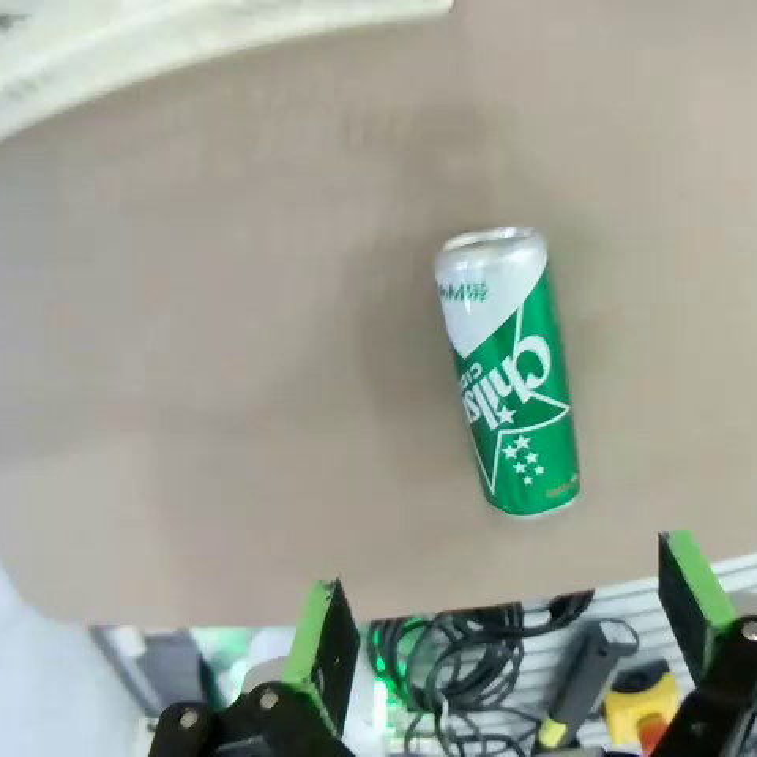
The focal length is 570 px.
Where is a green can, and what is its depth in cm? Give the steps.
Position in the image: (505, 377)
Edges: (486, 231), (533, 516)
Size in the image = sqrt((533 - 486)^2 + (516 - 231)^2) = 289 px
Actual size ≈ 13.4 cm
Distance = focal length * actual size / size in the image = 570 * 13.4 / 289 = 26.4 cm
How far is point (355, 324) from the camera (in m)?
0.263
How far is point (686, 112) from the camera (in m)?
0.245
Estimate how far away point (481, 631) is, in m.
0.480
